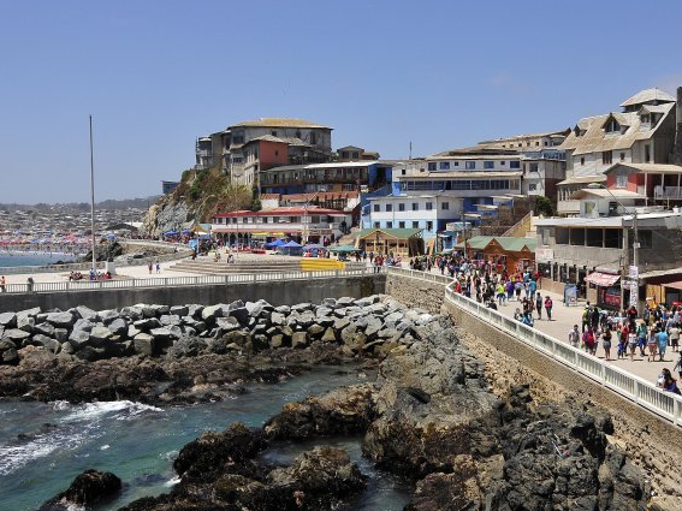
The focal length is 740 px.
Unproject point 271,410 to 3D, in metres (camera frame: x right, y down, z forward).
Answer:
(-2.64, 5.94, 28.41)

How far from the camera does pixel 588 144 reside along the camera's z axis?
58746mm

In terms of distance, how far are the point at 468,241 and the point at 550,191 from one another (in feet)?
51.6

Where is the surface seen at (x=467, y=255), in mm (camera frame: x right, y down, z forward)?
(8541, 2, 49259)

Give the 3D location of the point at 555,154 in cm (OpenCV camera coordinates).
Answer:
(1966, -927, 6648)

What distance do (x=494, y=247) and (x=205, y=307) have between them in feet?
64.1

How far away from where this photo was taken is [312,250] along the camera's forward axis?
214 ft

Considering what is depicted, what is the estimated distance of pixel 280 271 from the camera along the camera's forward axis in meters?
52.0

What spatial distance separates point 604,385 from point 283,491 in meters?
8.55

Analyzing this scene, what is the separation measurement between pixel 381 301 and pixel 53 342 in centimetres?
1884

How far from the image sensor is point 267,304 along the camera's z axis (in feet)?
140

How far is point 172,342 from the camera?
125ft

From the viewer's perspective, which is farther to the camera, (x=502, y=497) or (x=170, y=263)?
(x=170, y=263)

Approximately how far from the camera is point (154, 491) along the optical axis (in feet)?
66.9

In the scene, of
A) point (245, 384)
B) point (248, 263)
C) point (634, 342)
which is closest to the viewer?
point (634, 342)

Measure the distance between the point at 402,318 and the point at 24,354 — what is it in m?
18.8

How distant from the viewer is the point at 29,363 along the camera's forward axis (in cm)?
3518

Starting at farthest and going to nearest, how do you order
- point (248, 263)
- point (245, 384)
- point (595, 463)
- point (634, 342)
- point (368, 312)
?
point (248, 263)
point (368, 312)
point (245, 384)
point (634, 342)
point (595, 463)

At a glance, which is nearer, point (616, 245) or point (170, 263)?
point (616, 245)

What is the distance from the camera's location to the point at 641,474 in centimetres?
1470

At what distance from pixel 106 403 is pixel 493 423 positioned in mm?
15960

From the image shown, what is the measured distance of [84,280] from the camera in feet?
144

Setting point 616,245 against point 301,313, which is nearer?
point 616,245
